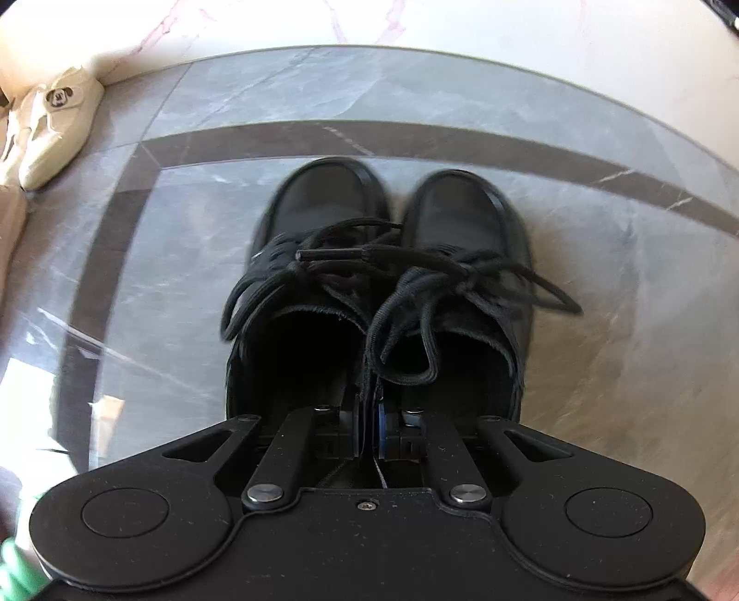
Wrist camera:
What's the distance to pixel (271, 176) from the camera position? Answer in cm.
29.4

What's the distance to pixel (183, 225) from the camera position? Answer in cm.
27.0

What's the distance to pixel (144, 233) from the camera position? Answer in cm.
26.5

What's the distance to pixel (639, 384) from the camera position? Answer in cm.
23.9

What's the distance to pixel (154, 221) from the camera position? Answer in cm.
27.0

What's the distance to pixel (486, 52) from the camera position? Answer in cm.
39.5

